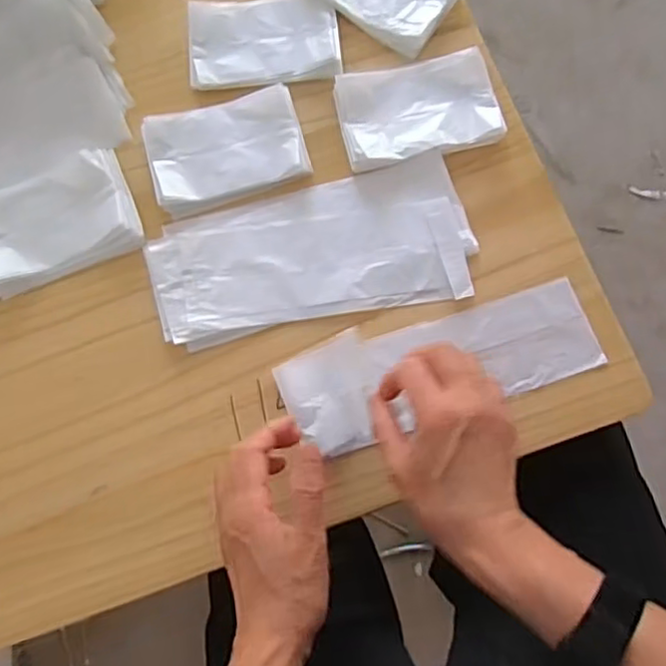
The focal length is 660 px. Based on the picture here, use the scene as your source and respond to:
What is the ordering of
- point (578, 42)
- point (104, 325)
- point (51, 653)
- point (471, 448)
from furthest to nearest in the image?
1. point (578, 42)
2. point (51, 653)
3. point (104, 325)
4. point (471, 448)

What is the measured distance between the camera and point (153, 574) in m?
0.493

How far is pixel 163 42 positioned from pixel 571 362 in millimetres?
437

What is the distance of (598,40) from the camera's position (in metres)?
1.041

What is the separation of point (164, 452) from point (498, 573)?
259mm

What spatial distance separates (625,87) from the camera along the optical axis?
3.388ft

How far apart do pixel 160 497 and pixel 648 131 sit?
927 millimetres

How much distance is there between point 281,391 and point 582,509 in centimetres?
26.0

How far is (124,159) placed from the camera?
53.4 cm

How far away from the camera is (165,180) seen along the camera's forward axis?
0.523 m

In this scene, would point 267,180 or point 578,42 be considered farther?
point 578,42

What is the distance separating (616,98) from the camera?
40.62 inches

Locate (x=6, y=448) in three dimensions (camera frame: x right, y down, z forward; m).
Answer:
(-0.253, 0.086, 0.506)

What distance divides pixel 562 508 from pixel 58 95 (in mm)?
537

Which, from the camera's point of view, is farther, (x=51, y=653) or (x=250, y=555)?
(x=51, y=653)

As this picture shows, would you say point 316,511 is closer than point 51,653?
Yes

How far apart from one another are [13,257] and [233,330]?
189 mm

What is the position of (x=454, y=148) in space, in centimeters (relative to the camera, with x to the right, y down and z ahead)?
(9.9, -15.4, 53.1)

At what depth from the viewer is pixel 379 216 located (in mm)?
531

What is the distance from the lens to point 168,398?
0.517 metres

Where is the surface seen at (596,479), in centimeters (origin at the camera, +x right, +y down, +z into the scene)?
(21.1, 11.4, 56.1)

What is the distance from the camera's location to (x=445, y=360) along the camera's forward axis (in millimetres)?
428

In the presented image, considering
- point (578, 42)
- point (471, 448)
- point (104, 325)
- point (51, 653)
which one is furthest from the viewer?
point (578, 42)
